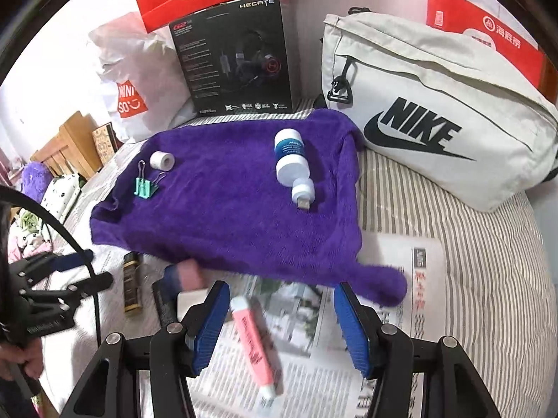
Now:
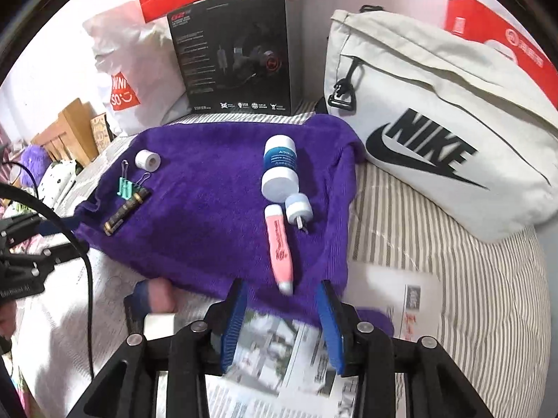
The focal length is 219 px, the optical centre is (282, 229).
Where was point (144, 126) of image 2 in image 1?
[152, 131]
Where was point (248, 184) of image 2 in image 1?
[262, 173]
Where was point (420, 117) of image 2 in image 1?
[409, 103]
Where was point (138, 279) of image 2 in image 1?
[165, 265]
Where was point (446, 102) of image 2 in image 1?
[430, 88]
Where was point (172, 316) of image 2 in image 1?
[203, 291]
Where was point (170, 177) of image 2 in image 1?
[186, 174]
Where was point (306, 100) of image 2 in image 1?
[305, 98]
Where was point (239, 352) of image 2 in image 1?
[269, 320]
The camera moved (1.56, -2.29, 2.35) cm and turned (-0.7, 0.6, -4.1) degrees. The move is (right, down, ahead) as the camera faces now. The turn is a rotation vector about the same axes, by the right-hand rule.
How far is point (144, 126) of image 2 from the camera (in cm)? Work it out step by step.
Same point in image 1: (152, 131)
Lens distortion: too large to triangulate
Estimated depth ≈ 35.0 cm
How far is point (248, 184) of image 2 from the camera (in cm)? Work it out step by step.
Same point in image 1: (262, 173)
Lens distortion: small
Corrected for the turn = (262, 173) rotated by (0.7, -0.6, 4.1) degrees = (264, 169)
Disparity in x = 264 - 248 = 16 px
Pixels from centre = 264 - 282 = -18 px
Depth = (focal length · move right - pixels from centre · move ahead) / disparity = (219 · 1.56 - (-18) · 2.35) / 16 = (341.64 - (-42.3)) / 16 = 383.94 / 16 = 24.0 cm
